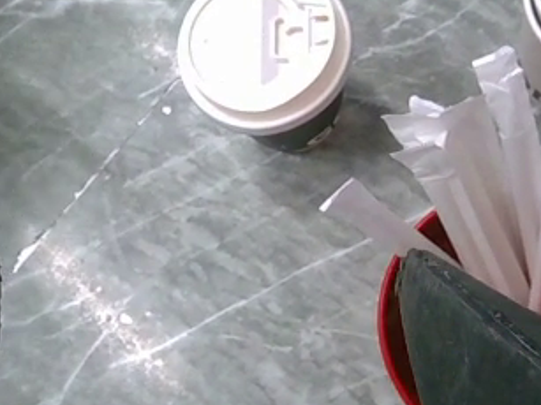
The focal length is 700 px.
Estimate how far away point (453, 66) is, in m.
0.433
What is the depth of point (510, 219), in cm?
27.1
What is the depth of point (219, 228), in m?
0.450
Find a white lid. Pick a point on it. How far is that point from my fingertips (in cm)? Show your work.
Where the fingertips would meet: at (200, 264), depth ≈ 14.9 cm
White lid: at (265, 50), depth ≈ 34.2 cm
Forward = object depth - fingertip depth = 34.2 - 14.9 = 19.3 cm
Right of the fingertips ≈ 2.5 cm
Down from the fingertips ≈ -8.1 cm
Total distance = √(forward² + right² + down²) = √(19.3² + 2.5² + (-8.1)²) = 21.1 cm
